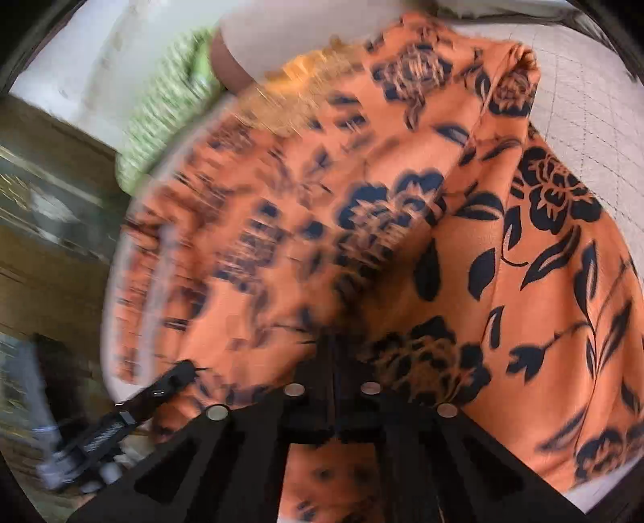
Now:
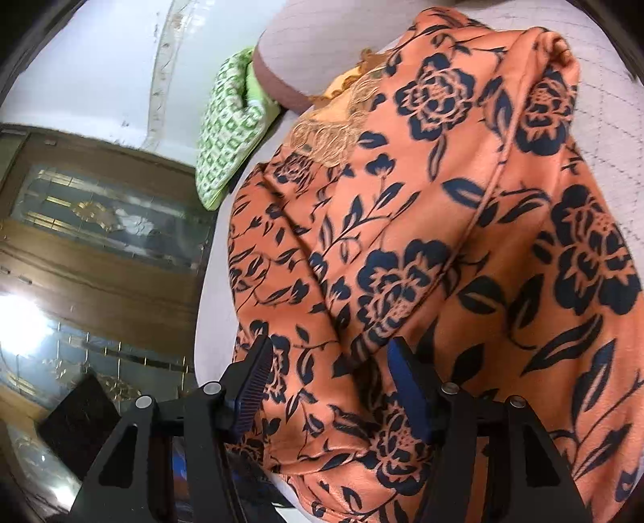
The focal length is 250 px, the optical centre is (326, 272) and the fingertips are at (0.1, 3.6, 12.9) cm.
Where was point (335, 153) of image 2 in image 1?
[291, 116]
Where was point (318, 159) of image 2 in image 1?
[267, 127]
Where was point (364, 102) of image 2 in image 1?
[331, 76]
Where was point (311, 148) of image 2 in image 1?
[259, 118]
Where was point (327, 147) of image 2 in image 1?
[280, 115]
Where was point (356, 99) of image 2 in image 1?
[321, 72]
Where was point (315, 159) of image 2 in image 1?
[263, 128]
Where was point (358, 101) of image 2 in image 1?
[324, 74]
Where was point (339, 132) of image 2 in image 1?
[297, 100]
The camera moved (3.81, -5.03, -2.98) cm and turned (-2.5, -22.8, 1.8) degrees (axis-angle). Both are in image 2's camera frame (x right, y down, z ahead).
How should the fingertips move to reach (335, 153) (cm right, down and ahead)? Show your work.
Same point in image 1: (291, 116)
Lens distortion: too large to triangulate
Depth by eye ≈ 26.3 cm
Right of the camera ≈ 1.0 cm
Down from the camera ≈ -13.7 cm
From the fingertips = (right, down, depth) - fingertips = (1.0, -13.7, 26.3) - (0.1, 3.6, 12.9) = (0.9, -17.3, 13.4) cm
Is that point where the fingertips would close? no
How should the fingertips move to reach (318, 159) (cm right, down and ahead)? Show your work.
Same point in image 1: (267, 127)
Lens distortion: too large to triangulate
Depth by eye ≈ 29.2 cm
Right of the camera ≈ -1.0 cm
Down from the camera ≈ -14.2 cm
From the fingertips = (right, down, depth) - fingertips = (-1.0, -14.2, 29.2) - (0.1, 3.6, 12.9) = (-1.1, -17.8, 16.3) cm
Is that point where the fingertips would close? no
